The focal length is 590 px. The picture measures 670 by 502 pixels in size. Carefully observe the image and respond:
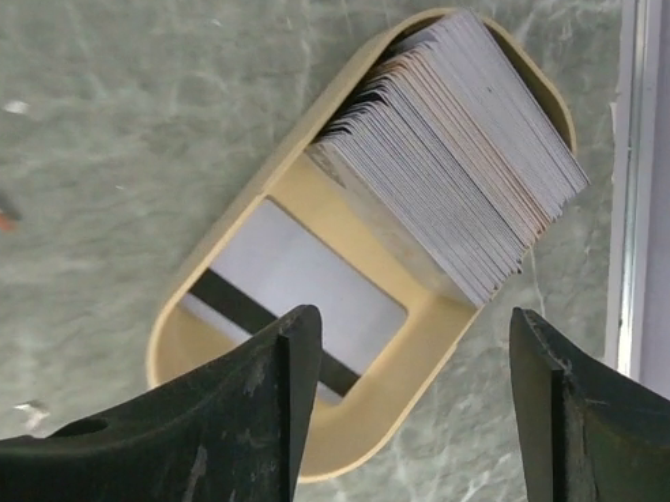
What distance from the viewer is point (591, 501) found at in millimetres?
67

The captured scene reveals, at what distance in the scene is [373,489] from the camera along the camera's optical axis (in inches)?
11.55

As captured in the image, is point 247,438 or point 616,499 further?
point 247,438

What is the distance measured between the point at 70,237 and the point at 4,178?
2.9 cm

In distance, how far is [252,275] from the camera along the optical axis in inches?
9.84

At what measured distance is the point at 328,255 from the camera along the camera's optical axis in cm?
25.7

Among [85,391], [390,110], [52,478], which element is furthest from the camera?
[85,391]

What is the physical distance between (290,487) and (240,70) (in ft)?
0.560

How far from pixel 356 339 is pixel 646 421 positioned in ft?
0.662

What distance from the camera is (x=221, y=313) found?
0.250m

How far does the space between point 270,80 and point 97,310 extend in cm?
11.2

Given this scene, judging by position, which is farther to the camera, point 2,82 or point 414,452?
point 414,452

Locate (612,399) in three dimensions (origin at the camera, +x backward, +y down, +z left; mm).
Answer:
(-78, 21, -39)

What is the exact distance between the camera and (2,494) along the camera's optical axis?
50 millimetres

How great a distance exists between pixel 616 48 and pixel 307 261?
19.0 centimetres

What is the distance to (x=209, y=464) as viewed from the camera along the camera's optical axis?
8.1cm

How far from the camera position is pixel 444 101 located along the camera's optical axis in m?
0.201

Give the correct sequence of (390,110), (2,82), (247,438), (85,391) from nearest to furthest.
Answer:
(247,438) < (390,110) < (2,82) < (85,391)

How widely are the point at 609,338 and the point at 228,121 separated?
0.233 meters

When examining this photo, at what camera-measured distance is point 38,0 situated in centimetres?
22.1

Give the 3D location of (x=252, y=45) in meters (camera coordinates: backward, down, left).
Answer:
(-0.240, -0.081, 0.031)

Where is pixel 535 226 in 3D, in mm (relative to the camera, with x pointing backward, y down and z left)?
(-220, -9, -78)

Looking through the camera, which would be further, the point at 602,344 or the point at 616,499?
the point at 602,344
